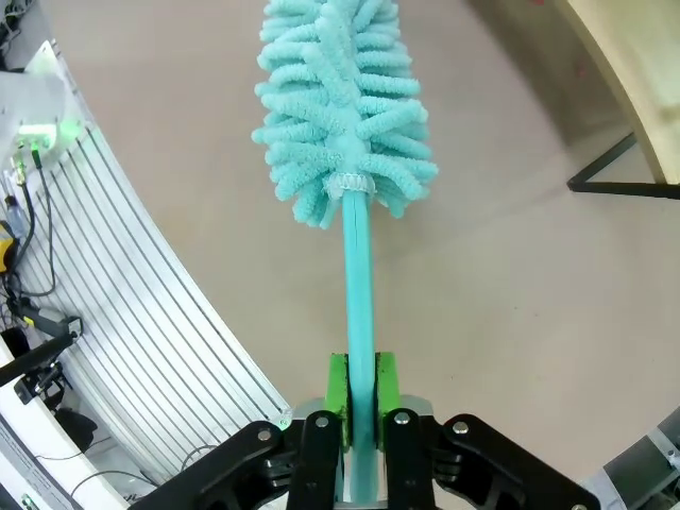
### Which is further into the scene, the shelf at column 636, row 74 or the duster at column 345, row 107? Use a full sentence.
Of the shelf at column 636, row 74 and the duster at column 345, row 107, the more distant from the viewpoint is the shelf.

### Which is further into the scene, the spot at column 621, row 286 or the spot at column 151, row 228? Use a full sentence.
Of the spot at column 621, row 286 and the spot at column 151, row 228, the more distant from the viewpoint is the spot at column 151, row 228.

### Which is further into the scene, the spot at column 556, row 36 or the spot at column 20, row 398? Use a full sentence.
Of the spot at column 556, row 36 and the spot at column 20, row 398, the more distant from the viewpoint is the spot at column 20, row 398.

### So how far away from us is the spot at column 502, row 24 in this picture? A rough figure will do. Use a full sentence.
In this image, the depth of the spot at column 502, row 24 is roughly 314 mm.

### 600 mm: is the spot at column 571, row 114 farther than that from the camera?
No

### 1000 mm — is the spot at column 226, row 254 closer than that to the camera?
Yes

